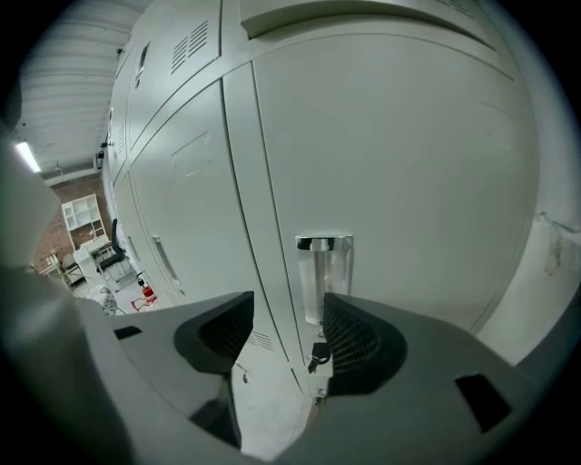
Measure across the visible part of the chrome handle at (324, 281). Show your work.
Physical size ≈ 4.3 cm
Edges: (300, 282), (350, 281)
Size in the image = √((350 − 300)² + (282 − 281)²) = 50 px
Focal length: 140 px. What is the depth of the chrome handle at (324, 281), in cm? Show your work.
Depth = focal length × physical size ÷ size in the image = 140 × 4.3 ÷ 50 = 12.0 cm
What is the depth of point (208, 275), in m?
0.167
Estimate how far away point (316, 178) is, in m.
0.087
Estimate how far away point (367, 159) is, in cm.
7.3
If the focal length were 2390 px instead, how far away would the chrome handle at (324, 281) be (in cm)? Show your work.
Depth = focal length × physical size ÷ size in the image = 2390 × 4.3 ÷ 50 = 205.5 cm
